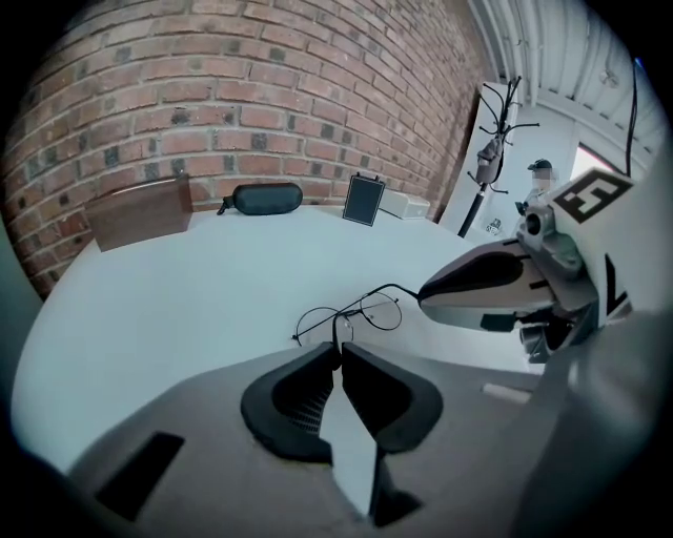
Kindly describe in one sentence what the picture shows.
Two robotic grippers hold a pair of thin-framed eyeglasses above a white table, with several items placed along a brick wall in the background.

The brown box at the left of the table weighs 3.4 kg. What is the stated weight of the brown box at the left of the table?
3.4 kg

How far would I have to move to get from the lenses @ (383, 312) to the spot at (235, 139) in a straight line? Roughly is fine. Spell it out.
eighteen inches

Guess how far the lenses @ (383, 312) is from the lens. Roughly is fine. Spell it out.
seven inches

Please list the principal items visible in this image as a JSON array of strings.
["eyeglasses", "white table", "brown box", "black zippered case", "small dark panel with a light border", "white box", "brick wall", "coat rack", "robotic grippers", "person wearing a cap"]

How far are the spot at (395, 154) and the spot at (466, 190) from each other? Roughly is fine. Spell it out.
thirty-one inches

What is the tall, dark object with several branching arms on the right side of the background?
A coat rack

What's the distance from my viewpoint to the spot at (244, 256)? Roughly is fine. Spell it out.
nine inches

